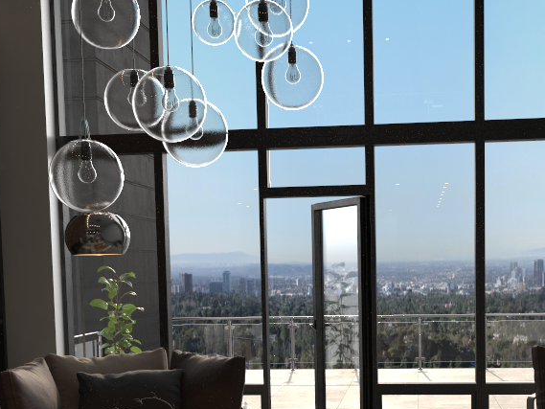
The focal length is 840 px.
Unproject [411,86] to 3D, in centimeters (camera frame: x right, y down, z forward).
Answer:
(110, -92, 679)

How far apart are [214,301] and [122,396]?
1984 millimetres

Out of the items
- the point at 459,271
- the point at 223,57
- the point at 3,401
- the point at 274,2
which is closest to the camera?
the point at 274,2

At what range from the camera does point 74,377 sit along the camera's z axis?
5.23 m

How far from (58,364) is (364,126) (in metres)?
3.00

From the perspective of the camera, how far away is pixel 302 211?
24.6 meters

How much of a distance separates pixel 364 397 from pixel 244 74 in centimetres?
278

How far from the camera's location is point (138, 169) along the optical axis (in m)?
7.12

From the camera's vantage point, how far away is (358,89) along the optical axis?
6.86 m

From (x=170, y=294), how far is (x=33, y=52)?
7.20 ft

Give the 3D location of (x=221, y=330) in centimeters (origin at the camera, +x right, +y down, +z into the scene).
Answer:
(-42, 104, 691)

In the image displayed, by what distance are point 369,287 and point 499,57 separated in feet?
6.74

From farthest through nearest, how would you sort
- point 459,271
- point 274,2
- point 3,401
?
1. point 459,271
2. point 3,401
3. point 274,2

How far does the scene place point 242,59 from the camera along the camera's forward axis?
7.03m

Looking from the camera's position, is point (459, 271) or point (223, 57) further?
point (223, 57)

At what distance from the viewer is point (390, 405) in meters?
6.61

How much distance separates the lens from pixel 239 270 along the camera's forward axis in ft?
22.7

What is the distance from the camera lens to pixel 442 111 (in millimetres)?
6734

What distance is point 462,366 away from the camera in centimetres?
656

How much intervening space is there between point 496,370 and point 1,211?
13.8 feet

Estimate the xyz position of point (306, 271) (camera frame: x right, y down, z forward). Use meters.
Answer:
(1.00, 1.95, 24.48)

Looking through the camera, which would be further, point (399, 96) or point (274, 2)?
point (399, 96)
